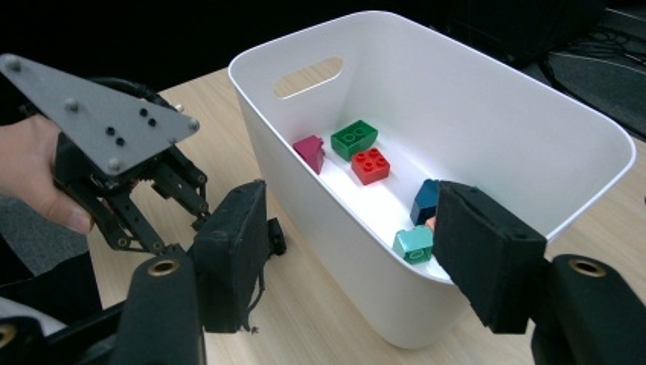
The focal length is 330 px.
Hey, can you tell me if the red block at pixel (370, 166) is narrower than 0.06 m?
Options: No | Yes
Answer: Yes
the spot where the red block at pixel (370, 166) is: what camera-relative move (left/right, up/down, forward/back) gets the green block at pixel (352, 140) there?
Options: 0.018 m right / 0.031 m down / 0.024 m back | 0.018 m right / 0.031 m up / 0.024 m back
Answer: 0.018 m right / 0.031 m down / 0.024 m back
